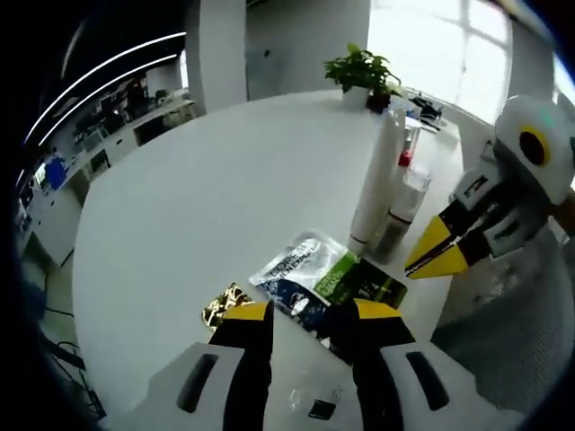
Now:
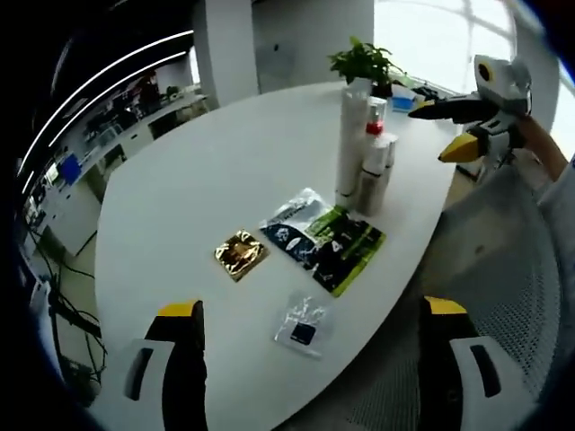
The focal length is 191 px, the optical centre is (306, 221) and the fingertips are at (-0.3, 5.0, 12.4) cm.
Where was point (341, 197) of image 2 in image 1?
[357, 243]
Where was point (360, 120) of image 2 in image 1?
[395, 151]
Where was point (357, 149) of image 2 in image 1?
[386, 189]
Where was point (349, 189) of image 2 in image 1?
[369, 235]
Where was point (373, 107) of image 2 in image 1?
[406, 131]
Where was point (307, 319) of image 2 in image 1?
[325, 397]
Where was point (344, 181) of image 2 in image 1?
[363, 227]
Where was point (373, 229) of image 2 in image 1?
[392, 281]
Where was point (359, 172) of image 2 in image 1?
[385, 216]
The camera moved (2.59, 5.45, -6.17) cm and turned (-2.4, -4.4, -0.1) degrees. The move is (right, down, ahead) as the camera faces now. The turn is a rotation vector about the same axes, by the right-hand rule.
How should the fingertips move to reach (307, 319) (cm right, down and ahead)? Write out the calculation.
In image 1: (325, 397)
Lens distortion: too large to triangulate
Depth ≈ 19.2 cm
Right of the camera ≈ 0.1 cm
Down from the camera ≈ 10.9 cm
From the fingertips = (right, down, depth) − fingertips = (0.1, 10.9, 19.2) − (-0.3, 5.0, 12.4) = (0.4, 5.9, 6.8) cm
Between the fingers? no
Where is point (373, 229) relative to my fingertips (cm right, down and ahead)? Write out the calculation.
In image 1: (392, 281)
Lens distortion: too large to triangulate
Depth ≈ 26.8 cm
Right of the camera ≈ 9.9 cm
Down from the camera ≈ 1.2 cm
From the fingertips = (right, down, depth) − fingertips = (9.9, 1.2, 26.8) − (-0.3, 5.0, 12.4) = (10.2, -3.8, 14.4) cm
Between the fingers? no
